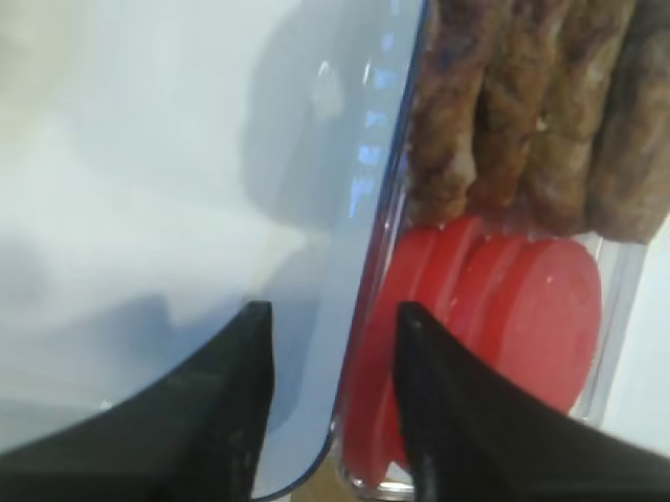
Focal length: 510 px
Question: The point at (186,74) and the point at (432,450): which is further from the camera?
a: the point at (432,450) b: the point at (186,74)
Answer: b

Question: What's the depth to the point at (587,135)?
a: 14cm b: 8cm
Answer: a

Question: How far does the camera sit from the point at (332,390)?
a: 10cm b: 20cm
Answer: b

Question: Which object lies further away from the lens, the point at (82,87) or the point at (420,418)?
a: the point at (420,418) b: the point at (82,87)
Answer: b

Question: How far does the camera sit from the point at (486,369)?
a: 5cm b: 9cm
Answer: b

